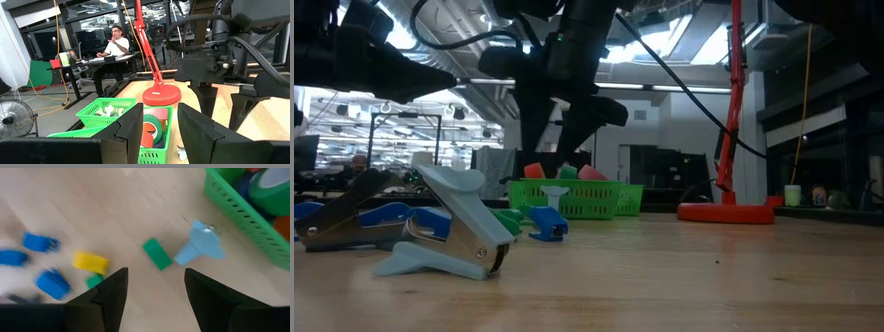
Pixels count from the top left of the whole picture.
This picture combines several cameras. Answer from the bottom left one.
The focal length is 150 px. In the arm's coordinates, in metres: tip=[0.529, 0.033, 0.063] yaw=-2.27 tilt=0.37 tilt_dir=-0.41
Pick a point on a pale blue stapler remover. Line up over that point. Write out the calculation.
Pale blue stapler remover: at (202, 243)
Where the gripper would land: (159, 266)
Error right in the picture ≈ 0.039 m
Error up in the picture ≈ 0.025 m
Picture right, in the arm's axes = (cos(yaw), sin(yaw)) = (cos(-2.27), sin(-2.27)) = (-0.644, -0.765)
Picture up, in the arm's axes = (-sin(yaw), cos(yaw)) = (0.765, -0.644)
Move = error right × picture right + error up × picture up = 0.039 × (-0.644, -0.765) + 0.025 × (0.765, -0.644) = (-0.006, -0.046) m
New position = tip + move = (0.529, 0.033) + (-0.006, -0.046) = (0.523, -0.013) m
Distance to move = √((-0.006)² + (-0.046)²) = 0.046 m
Lined up before moving (within 0.02 m)? 0.046 ≥ 0.02, so no
